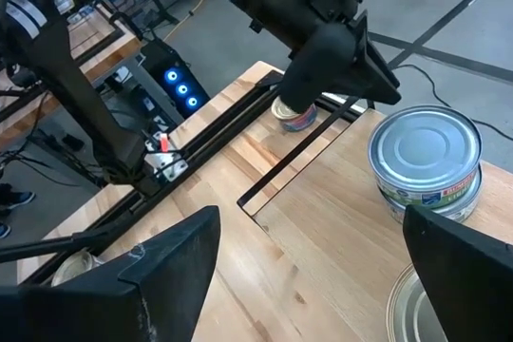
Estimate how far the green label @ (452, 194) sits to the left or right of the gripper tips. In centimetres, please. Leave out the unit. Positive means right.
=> 11.3
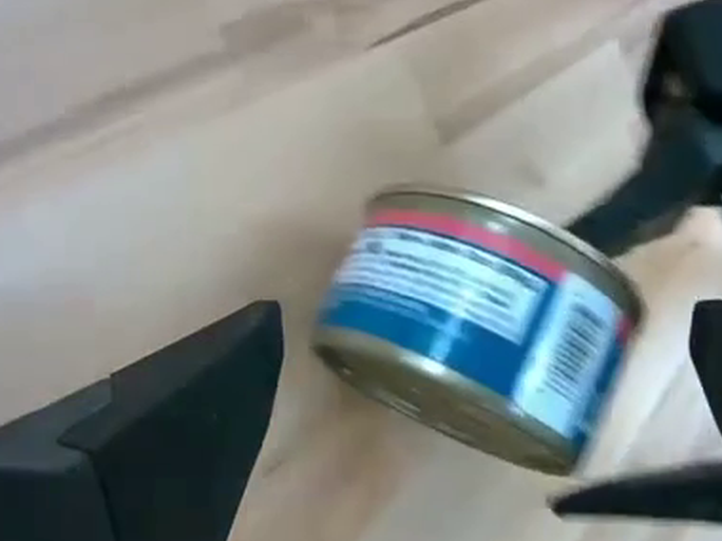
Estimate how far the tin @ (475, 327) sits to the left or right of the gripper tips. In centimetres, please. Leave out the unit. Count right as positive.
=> -0.1
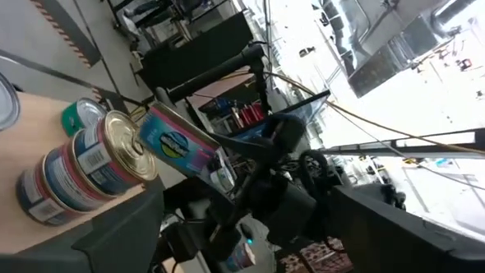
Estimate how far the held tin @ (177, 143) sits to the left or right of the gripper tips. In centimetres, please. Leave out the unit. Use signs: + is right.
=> -5.7
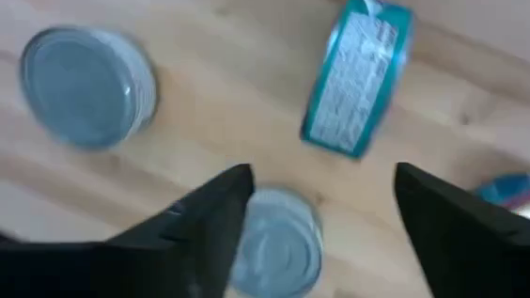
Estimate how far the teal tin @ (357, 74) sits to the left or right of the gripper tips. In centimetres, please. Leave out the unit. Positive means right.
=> 1.3
